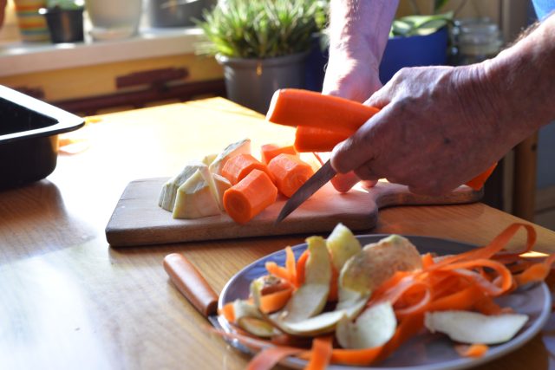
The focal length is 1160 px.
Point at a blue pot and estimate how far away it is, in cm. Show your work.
Pixel: (414, 53)
Endpoints: (380, 64), (447, 41)
Size in the image = √((447 − 380)² + (64 − 41)²) = 71 px
True size ≈ 10.0 cm
Depth = focal length × true size ÷ size in the image = 1160 × 10.0 ÷ 71 = 163.4 cm
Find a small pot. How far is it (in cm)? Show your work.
Pixel: (261, 78)
Endpoints: (225, 84), (304, 70)
Size in the image = √((304 − 225)² + (84 − 70)²) = 80 px
True size ≈ 12.1 cm
Depth = focal length × true size ÷ size in the image = 1160 × 12.1 ÷ 80 = 175.4 cm
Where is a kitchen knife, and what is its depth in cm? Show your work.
Pixel: (197, 291)
Endpoints: (168, 255), (245, 353)
Size in the image = √((245 − 168)² + (353 − 255)²) = 125 px
True size ≈ 10.6 cm
Depth = focal length × true size ÷ size in the image = 1160 × 10.6 ÷ 125 = 98.4 cm
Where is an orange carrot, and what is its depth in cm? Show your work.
Pixel: (329, 120)
Endpoints: (271, 100), (490, 173)
Size in the image = √((490 − 271)² + (173 − 100)²) = 231 px
True size ≈ 20.4 cm
Depth = focal length × true size ÷ size in the image = 1160 × 20.4 ÷ 231 = 102.4 cm
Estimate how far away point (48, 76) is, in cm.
187.1
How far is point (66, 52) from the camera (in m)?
1.864
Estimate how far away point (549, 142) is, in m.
1.748
